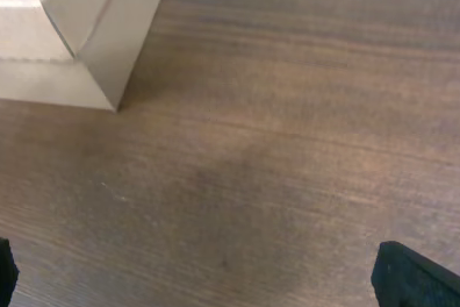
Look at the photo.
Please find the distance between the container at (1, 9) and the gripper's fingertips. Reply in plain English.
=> About 162 mm from the container at (1, 9).
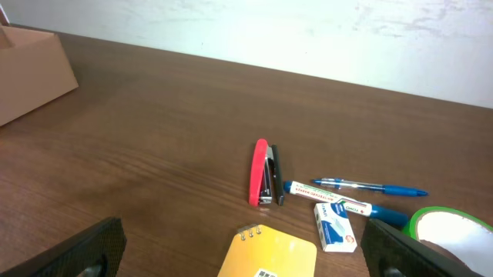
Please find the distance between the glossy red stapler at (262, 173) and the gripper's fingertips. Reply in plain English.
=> About 216 mm from the glossy red stapler at (262, 173).
